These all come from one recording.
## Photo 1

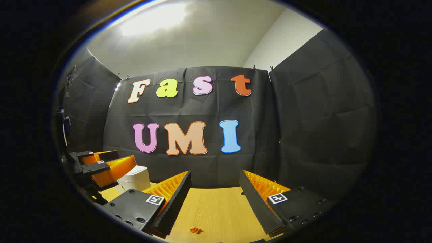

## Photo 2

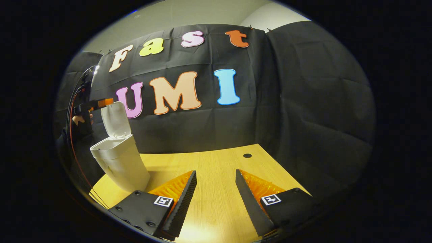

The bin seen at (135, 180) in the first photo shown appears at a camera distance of 362 millimeters.
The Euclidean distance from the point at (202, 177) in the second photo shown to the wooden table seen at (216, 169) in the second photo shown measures 97 millimeters.
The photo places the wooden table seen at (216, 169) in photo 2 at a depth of 548 millimeters.
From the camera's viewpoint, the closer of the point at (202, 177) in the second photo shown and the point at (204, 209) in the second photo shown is the point at (204, 209) in the second photo shown.
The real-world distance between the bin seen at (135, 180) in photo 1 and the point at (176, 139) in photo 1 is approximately 537 millimeters.
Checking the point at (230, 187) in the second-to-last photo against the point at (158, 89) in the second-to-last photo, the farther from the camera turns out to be the point at (158, 89) in the second-to-last photo.
